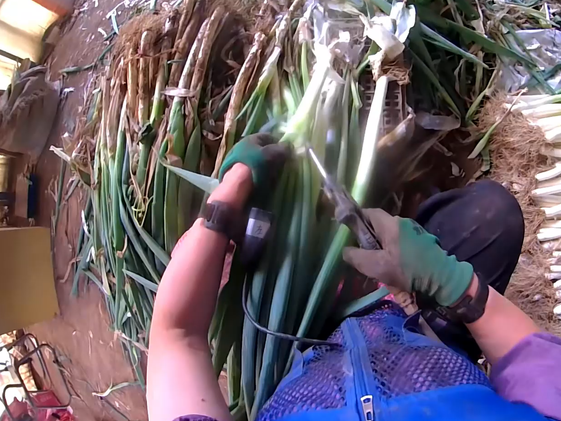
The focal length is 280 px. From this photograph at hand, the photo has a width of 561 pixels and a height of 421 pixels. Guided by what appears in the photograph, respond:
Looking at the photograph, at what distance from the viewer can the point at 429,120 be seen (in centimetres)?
75.0

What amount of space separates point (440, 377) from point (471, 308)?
102 millimetres

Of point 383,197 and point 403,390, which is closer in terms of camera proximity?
point 403,390

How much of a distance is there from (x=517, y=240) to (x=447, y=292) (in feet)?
0.63

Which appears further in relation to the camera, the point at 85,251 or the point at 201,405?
the point at 85,251

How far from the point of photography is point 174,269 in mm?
309

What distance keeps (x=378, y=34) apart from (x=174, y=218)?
2.051 ft

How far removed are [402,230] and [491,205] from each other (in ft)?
0.54

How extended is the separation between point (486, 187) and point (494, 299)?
7.22 inches

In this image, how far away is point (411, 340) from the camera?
24.4 cm

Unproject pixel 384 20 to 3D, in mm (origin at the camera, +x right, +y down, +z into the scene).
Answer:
(229, -490, 558)

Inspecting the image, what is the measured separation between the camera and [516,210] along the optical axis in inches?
12.28

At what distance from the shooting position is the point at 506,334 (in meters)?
0.23

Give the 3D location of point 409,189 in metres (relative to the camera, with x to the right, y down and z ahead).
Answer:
(0.378, -0.068, 0.767)

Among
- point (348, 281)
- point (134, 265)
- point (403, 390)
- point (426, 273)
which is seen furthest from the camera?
point (134, 265)

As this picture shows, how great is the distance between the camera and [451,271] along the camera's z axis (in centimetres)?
26.2

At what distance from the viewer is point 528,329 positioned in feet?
0.75

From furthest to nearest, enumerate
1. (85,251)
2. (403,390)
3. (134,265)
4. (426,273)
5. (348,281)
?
1. (85,251)
2. (134,265)
3. (348,281)
4. (426,273)
5. (403,390)

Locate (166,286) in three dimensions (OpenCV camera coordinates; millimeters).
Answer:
(-138, 84, 302)

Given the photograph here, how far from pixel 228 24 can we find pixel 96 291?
1.28 m

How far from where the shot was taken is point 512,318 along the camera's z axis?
23.5 cm

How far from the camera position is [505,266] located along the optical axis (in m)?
0.31
